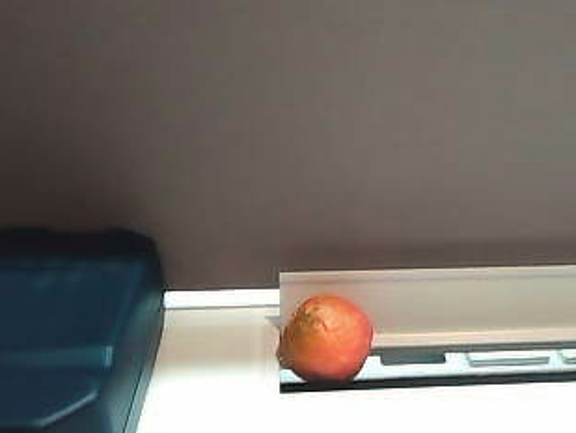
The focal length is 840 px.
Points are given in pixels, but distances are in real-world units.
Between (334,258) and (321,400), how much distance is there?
148mm

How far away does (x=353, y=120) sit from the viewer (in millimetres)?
685

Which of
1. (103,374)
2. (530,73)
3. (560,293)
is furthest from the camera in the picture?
(560,293)

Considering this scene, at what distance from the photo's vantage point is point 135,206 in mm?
716

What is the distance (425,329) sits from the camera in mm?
717

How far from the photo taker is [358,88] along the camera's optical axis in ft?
2.209

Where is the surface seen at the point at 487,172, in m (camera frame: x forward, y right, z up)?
(0.703, 0.168, 0.037)

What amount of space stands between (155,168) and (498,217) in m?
0.292

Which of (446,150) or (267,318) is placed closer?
(446,150)

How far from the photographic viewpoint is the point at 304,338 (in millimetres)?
649

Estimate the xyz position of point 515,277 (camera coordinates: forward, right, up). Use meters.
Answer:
(0.707, 0.194, -0.052)

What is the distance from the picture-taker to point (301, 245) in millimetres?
731

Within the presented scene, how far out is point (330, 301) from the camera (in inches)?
26.22

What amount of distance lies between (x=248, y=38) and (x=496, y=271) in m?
0.280

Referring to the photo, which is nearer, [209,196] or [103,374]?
[103,374]

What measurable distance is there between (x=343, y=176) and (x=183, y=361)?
198 mm

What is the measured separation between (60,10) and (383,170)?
0.274 metres

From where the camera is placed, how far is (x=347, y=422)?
0.602 meters

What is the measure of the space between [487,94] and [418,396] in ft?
0.814

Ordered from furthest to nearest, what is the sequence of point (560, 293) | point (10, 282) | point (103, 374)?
point (560, 293) > point (10, 282) > point (103, 374)

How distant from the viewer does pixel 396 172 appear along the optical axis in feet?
2.308

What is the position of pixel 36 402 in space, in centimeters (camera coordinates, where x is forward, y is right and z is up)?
(48.6, -13.8, -10.3)

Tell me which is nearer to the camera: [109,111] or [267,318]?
[109,111]
